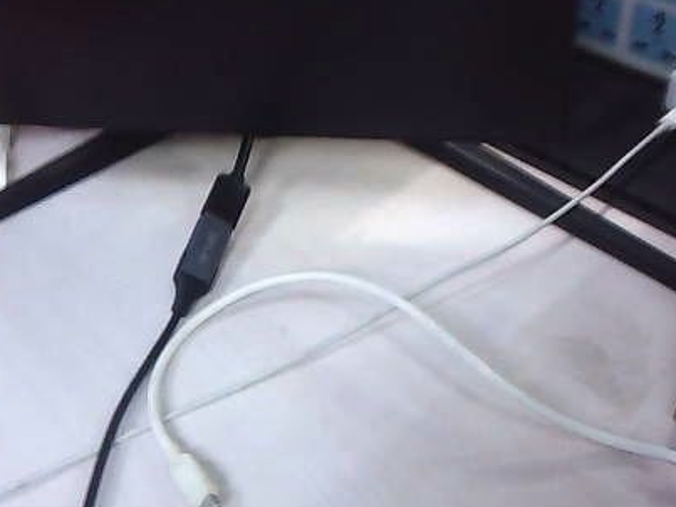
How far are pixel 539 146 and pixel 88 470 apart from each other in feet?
0.955

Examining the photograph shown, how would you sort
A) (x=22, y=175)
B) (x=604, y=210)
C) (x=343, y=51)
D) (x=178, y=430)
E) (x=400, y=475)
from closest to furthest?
1. (x=400, y=475)
2. (x=178, y=430)
3. (x=343, y=51)
4. (x=604, y=210)
5. (x=22, y=175)

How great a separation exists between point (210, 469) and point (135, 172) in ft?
0.737

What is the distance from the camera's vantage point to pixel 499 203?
0.415 m

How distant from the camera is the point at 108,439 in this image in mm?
327

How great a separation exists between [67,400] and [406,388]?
0.516 ft

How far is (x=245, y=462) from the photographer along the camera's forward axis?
317 mm

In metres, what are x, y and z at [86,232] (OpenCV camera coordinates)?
(-0.144, -0.012, 0.439)

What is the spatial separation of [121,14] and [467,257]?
0.206 m

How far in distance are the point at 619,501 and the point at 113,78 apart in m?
0.317

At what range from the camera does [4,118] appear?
450mm

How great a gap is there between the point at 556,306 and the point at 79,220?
10.71 inches

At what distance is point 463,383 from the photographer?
33.2cm

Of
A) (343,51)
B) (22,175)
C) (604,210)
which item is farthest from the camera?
(22,175)

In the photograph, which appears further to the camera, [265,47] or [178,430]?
[265,47]

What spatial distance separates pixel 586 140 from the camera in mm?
435

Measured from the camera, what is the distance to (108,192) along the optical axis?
1.525ft

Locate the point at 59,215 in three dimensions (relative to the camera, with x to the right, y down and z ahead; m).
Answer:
(-0.164, -0.022, 0.453)

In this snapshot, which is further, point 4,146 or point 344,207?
point 4,146

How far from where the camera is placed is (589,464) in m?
0.297

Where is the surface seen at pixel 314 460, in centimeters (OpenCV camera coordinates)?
(-1.0, 8.6, 31.3)

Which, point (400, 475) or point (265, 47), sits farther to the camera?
point (265, 47)

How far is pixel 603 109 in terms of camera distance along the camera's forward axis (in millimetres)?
454
